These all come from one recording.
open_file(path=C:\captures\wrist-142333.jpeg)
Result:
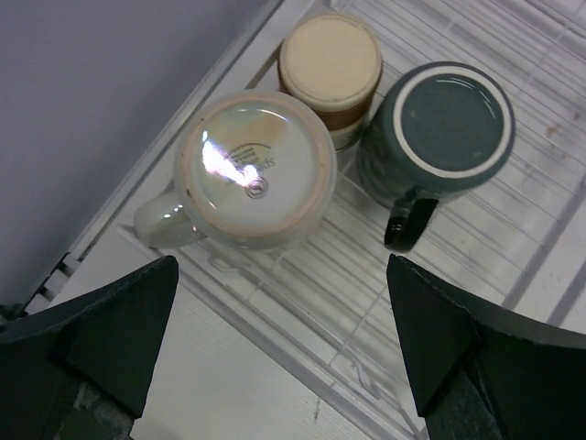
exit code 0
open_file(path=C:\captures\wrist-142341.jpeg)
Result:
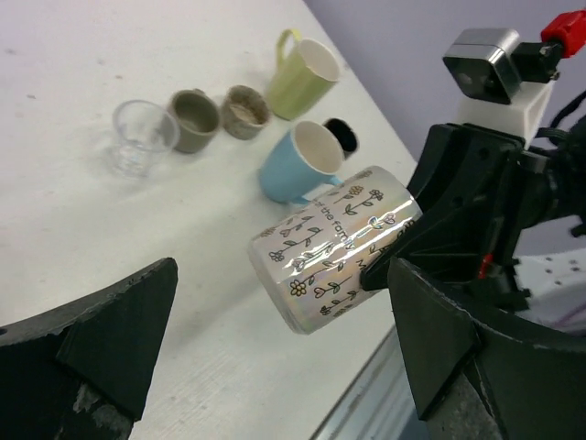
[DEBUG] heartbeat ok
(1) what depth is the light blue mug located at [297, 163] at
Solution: 43.7 centimetres.
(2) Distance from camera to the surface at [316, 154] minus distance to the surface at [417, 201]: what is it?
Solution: 23.9 centimetres.
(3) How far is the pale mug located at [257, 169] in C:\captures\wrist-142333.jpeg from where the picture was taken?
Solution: 18.6 centimetres.
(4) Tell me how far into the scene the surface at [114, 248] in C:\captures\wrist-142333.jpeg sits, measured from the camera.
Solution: 34.5 centimetres.
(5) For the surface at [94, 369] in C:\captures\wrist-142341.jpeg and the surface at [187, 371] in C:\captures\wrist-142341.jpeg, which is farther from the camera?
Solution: The surface at [187, 371] in C:\captures\wrist-142341.jpeg.
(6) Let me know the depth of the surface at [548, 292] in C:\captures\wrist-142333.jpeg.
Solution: 33.3 centimetres.
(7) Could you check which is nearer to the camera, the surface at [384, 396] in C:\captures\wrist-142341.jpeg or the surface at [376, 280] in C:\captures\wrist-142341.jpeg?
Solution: The surface at [376, 280] in C:\captures\wrist-142341.jpeg.
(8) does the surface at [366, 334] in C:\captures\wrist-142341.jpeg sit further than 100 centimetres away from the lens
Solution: Nope.
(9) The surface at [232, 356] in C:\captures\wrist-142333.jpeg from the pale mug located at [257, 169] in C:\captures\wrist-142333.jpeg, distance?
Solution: 21.3 centimetres.
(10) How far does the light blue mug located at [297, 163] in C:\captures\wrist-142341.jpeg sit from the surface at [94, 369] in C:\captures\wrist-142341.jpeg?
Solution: 37.0 centimetres.
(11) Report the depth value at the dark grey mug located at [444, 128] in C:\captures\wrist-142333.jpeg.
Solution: 21.8 centimetres.
